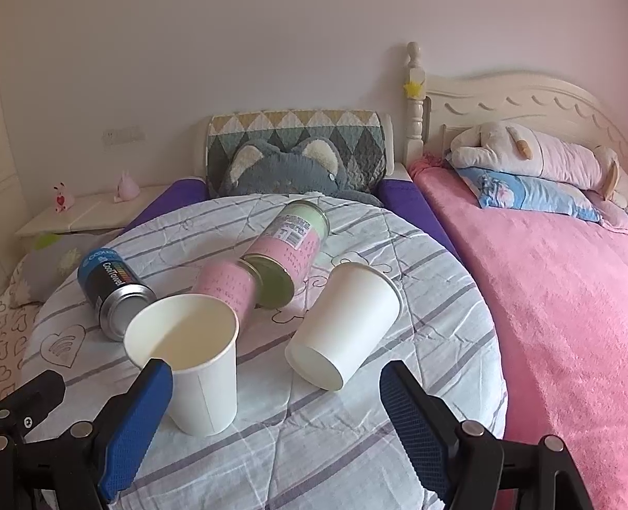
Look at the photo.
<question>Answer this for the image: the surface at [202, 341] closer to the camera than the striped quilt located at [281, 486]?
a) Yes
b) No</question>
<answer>b</answer>
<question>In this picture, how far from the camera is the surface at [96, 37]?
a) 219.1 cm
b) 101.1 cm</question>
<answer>b</answer>
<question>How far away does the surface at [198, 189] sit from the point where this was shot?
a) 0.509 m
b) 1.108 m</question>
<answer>b</answer>
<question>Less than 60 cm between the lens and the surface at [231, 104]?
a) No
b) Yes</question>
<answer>a</answer>
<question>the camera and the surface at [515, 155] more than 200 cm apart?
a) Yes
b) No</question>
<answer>b</answer>
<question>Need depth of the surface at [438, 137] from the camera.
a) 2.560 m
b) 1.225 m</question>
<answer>b</answer>
